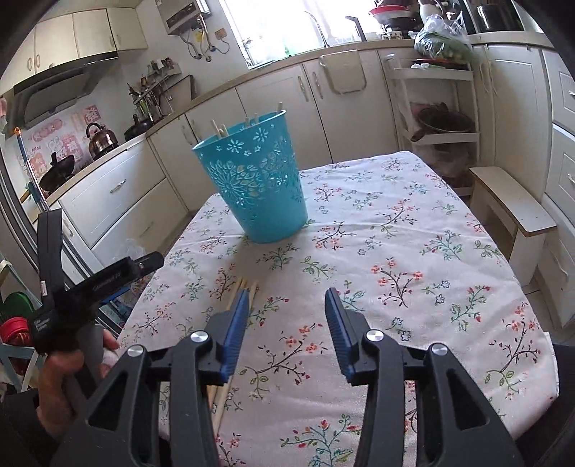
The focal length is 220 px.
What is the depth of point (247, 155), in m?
0.23
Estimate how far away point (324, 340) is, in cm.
17.4
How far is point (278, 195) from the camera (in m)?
0.27
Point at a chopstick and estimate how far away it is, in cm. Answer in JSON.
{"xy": [222, 393], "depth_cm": 15.5}
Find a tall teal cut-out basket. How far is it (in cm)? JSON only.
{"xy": [252, 167], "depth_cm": 23.8}
